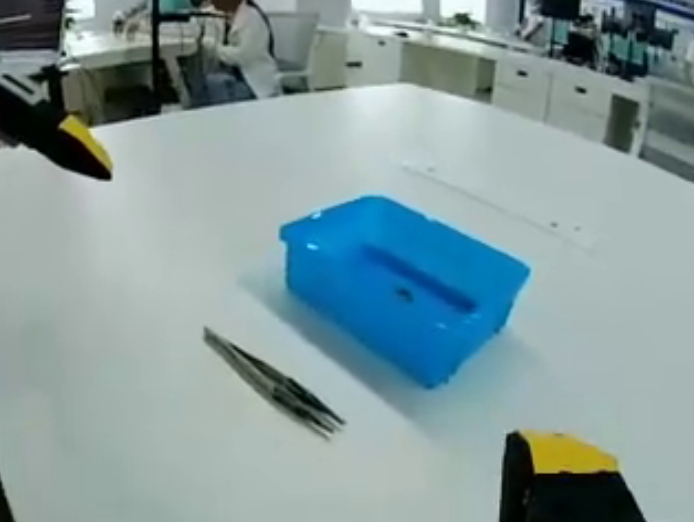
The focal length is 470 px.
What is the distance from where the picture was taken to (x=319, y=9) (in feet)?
12.987

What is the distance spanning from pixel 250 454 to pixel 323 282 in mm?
143

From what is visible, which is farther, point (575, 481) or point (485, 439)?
point (485, 439)

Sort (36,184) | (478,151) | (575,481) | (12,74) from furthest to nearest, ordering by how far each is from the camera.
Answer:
(478,151)
(36,184)
(12,74)
(575,481)

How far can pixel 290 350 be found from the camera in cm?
32.1

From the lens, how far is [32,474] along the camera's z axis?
0.192 m

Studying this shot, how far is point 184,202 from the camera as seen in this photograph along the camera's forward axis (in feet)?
1.643

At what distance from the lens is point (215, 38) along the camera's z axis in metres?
2.186

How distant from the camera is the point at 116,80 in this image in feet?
7.645

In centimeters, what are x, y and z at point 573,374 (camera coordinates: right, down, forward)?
(17.8, 8.8, 32.3)

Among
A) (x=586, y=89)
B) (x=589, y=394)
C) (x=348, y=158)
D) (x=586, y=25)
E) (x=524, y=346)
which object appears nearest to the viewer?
(x=589, y=394)

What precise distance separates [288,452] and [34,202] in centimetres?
44.0

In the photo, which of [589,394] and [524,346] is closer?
[589,394]

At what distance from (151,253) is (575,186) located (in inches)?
24.83

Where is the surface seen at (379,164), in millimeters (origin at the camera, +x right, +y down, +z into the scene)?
(49, -137, 665)

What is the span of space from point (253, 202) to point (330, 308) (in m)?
0.217

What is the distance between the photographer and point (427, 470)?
24.6 cm

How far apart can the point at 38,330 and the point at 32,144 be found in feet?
0.463

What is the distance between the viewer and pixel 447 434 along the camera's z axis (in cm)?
27.0

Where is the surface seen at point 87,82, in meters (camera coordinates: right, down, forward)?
(-1.539, -1.085, 2.357)

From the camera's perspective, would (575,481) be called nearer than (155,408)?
Yes

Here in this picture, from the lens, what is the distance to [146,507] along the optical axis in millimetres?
197

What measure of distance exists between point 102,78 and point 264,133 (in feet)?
7.352
